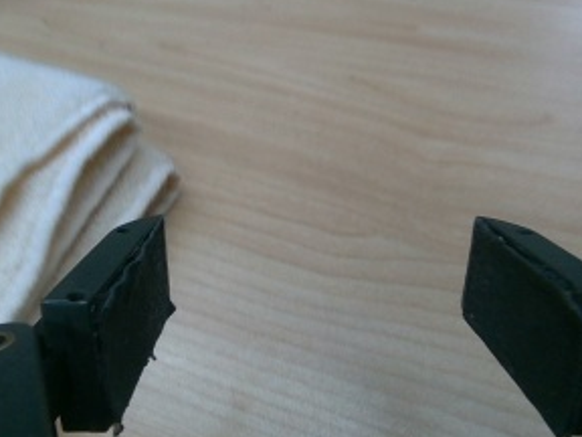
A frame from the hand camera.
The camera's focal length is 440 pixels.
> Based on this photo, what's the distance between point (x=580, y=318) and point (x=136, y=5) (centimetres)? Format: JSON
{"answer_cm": 31}
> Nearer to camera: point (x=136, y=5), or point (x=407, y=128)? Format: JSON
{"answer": "point (x=407, y=128)"}
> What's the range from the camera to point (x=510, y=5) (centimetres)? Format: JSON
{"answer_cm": 26}
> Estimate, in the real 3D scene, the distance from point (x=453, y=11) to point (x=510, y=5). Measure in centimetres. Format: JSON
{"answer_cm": 3}
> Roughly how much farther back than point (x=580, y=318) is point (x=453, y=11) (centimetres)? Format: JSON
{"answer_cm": 20}
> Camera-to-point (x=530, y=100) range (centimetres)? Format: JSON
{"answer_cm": 21}
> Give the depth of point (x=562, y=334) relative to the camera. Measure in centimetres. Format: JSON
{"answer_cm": 7}
